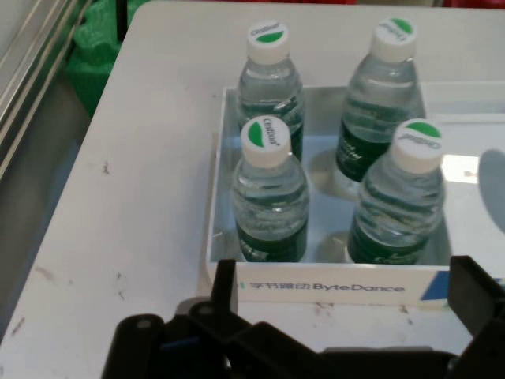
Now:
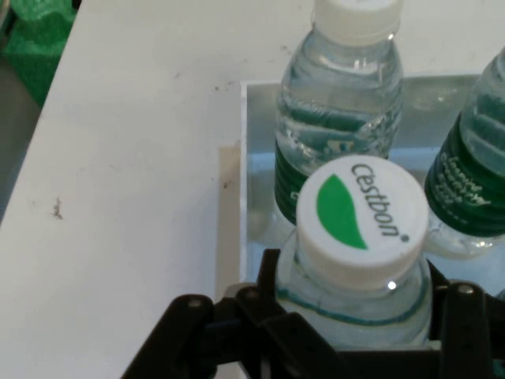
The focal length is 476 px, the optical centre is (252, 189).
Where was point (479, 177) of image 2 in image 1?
[353, 141]
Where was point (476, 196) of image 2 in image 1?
[354, 153]
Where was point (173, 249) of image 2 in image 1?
[180, 194]
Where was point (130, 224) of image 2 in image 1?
[153, 179]
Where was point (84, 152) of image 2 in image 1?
[124, 135]
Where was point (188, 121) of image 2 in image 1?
[194, 117]
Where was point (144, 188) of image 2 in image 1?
[163, 157]
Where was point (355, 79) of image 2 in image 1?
[271, 82]
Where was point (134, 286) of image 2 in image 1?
[154, 214]
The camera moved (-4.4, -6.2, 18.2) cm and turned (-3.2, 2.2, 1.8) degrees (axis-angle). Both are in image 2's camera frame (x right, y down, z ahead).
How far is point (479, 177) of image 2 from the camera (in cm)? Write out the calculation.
Same point in image 1: (353, 141)
Lens distortion: small
With the camera's turn undone = (353, 141) rotated by (3.2, -2.2, -1.8) degrees = (333, 112)
Parallax in x = 333 − 479 = -146 px
Pixels from centre = 333 − 252 = 81 px
Depth = (focal length × move right − pixels from centre × move ahead) ÷ parallax = (476 × (-4.4) − 81 × 18.2) ÷ (-146) = (-2094.4 − 1474.2) ÷ (-146) = -3568.6 ÷ (-146) = 24.4 cm
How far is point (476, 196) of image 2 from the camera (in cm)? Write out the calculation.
Same point in image 1: (354, 153)
Lens distortion: small
With the camera's turn undone = (354, 153) rotated by (3.2, -2.2, -1.8) degrees = (334, 124)
Parallax in x = 334 − 476 = -142 px
Pixels from centre = 334 − 252 = 82 px
Depth = (focal length × move right − pixels from centre × move ahead) ÷ parallax = (476 × (-4.4) − 82 × 18.2) ÷ (-142) = (-2094.4 − 1492.4) ÷ (-142) = -3586.8 ÷ (-142) = 25.3 cm
